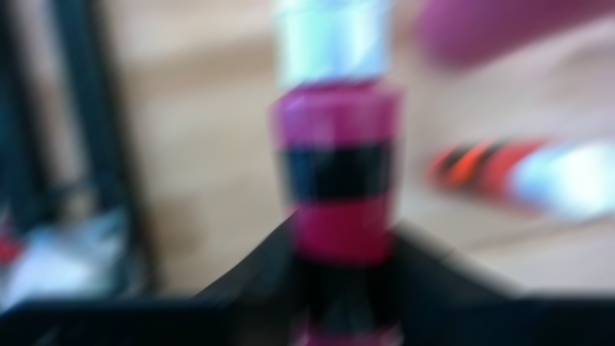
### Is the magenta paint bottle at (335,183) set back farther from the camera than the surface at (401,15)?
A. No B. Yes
A

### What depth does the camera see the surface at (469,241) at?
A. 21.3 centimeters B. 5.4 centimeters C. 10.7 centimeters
A

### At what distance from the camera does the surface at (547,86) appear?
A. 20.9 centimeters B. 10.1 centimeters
A

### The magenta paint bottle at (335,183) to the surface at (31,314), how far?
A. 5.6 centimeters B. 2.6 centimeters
A

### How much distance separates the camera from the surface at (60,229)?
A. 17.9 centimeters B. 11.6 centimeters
A

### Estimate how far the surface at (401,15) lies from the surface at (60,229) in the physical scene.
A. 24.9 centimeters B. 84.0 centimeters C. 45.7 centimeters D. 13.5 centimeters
A

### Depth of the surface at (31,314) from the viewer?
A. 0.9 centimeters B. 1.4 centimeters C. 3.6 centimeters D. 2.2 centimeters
C

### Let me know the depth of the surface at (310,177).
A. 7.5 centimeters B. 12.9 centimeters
A

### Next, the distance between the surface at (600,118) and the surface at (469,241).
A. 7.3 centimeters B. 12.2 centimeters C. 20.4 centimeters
B

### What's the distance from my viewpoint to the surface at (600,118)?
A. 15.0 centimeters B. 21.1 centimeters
B

